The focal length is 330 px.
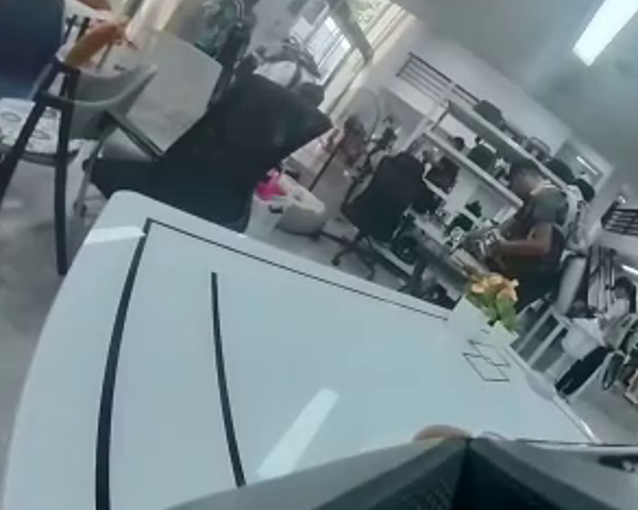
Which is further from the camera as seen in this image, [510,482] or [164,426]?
[164,426]

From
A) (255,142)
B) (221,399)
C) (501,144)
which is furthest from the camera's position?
(501,144)

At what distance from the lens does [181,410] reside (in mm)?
216

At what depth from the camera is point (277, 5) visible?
14.913 ft

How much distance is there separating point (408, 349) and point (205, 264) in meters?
0.279

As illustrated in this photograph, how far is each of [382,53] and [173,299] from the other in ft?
19.239

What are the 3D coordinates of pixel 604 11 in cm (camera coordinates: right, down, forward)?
(147.9, -154.3, 121.6)

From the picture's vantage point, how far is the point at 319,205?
3.008 meters

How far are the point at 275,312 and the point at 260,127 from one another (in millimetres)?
813

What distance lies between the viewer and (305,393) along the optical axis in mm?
285

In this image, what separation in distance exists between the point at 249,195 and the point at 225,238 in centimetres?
95.0

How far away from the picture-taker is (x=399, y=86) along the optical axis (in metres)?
4.782

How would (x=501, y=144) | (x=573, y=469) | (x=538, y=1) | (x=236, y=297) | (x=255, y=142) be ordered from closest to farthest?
(x=573, y=469), (x=236, y=297), (x=255, y=142), (x=538, y=1), (x=501, y=144)

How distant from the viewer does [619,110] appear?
2.197 m

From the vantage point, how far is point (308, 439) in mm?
240

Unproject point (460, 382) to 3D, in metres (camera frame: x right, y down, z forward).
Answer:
(0.195, 0.188, 0.426)

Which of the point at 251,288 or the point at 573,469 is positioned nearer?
the point at 573,469

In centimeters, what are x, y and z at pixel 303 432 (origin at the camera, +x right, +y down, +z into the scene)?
(-1.9, 13.5, 24.5)

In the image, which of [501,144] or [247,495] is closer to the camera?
[247,495]

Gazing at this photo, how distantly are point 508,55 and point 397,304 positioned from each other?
3.954 m

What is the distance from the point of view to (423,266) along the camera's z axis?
2578 millimetres

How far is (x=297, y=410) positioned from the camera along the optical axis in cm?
26.2

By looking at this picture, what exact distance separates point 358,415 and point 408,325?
25.1 centimetres
